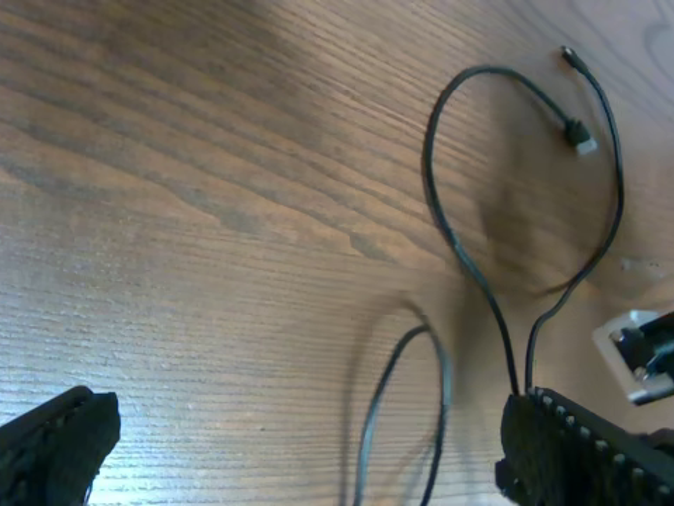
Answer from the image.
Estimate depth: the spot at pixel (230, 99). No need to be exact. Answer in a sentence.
The spot at pixel (230, 99) lies at roughly 23 centimetres from the camera.

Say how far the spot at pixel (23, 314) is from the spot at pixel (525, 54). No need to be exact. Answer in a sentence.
The straight-line distance between the spot at pixel (23, 314) and the spot at pixel (525, 54) is 37 centimetres.

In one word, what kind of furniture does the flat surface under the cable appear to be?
Table

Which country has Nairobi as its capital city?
Nairobi is the capital of Kenya.

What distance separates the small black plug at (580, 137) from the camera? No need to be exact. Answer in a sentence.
Relative to the camera, the small black plug at (580, 137) sits at a depth of 39 centimetres.

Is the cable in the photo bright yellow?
No, it's black.

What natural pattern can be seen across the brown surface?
Wavy wood grain lines

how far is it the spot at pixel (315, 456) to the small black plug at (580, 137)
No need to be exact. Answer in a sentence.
From the spot at pixel (315, 456) to the small black plug at (580, 137) it is 33 centimetres.

